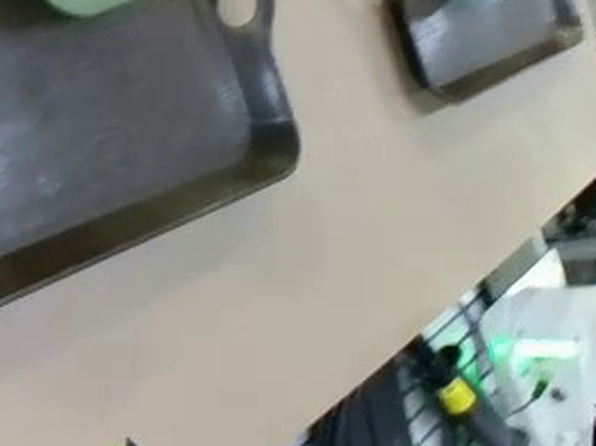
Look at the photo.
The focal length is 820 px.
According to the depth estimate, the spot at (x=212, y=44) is fifty-eight centimetres from the camera.
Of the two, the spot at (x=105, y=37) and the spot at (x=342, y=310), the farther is the spot at (x=342, y=310).
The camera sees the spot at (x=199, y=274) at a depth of fifty-four centimetres.
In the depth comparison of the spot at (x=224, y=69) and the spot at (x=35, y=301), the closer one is the spot at (x=35, y=301).
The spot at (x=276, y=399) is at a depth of fifty-nine centimetres.
